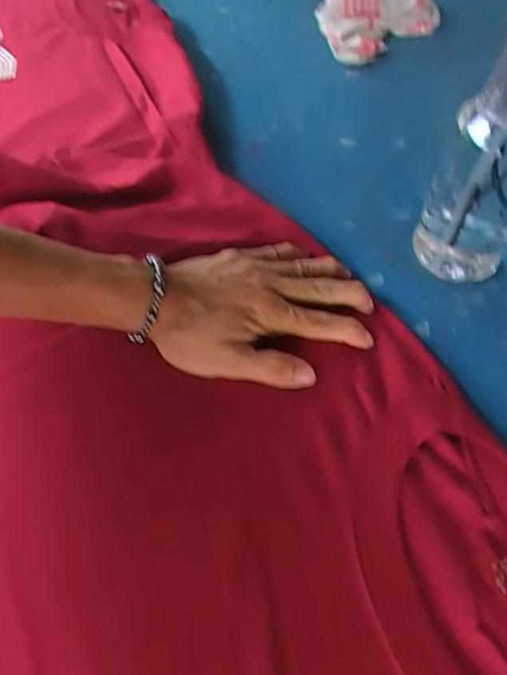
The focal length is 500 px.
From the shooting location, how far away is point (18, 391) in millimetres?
326

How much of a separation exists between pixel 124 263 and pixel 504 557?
11.31 inches

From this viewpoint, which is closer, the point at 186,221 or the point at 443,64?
the point at 186,221

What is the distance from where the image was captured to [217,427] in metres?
0.32

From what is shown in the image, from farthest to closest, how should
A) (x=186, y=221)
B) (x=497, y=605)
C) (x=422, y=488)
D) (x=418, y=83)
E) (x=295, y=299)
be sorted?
(x=418, y=83) → (x=186, y=221) → (x=295, y=299) → (x=422, y=488) → (x=497, y=605)

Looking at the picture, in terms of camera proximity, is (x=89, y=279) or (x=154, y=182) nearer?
(x=89, y=279)

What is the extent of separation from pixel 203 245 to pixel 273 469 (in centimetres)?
17.9

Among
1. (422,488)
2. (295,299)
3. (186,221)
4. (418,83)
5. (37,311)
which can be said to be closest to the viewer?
(422,488)

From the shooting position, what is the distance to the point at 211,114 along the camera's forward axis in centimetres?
48.7

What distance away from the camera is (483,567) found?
0.26 m

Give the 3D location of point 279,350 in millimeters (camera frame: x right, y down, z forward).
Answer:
(18, 9, 332)

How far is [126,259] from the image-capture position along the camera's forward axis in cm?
33.8

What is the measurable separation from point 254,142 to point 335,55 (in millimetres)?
185

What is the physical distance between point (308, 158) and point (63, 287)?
276 mm

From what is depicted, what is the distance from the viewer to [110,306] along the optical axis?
0.32m

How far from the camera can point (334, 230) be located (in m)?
0.41

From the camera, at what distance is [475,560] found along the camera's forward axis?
0.861ft

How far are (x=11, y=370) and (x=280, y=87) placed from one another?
1.307 feet

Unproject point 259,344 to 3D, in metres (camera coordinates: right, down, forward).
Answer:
(0.004, 0.005, 0.332)

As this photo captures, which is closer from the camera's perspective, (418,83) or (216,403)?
(216,403)

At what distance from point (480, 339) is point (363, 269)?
4.00 inches

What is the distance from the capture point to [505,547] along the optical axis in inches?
10.54

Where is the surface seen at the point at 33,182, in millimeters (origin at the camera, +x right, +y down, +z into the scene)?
(-169, -119, 387)
